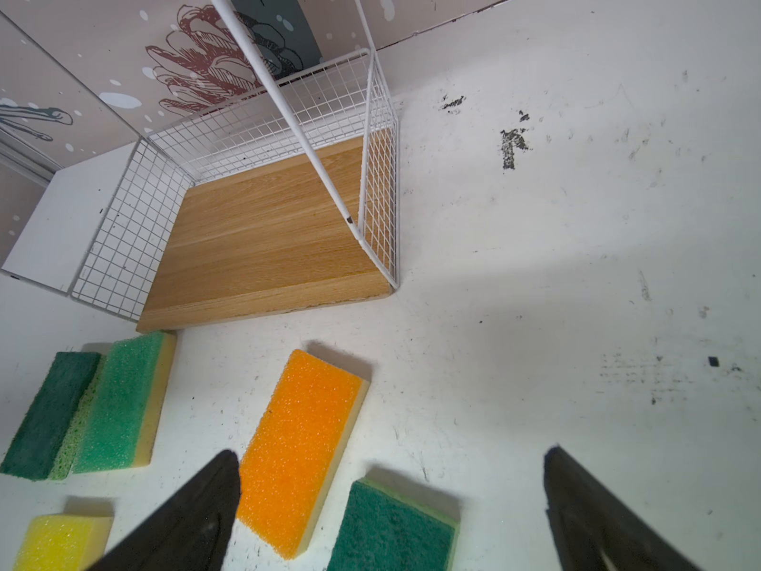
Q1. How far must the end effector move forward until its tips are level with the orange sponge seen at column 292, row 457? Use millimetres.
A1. 95

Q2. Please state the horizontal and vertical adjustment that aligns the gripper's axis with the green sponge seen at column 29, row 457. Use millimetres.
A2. 353 to the left, 199 down

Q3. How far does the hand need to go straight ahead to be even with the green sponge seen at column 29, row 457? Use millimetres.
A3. 150

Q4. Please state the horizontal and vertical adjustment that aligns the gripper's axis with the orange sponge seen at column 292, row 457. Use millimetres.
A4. 70 to the left, 127 down

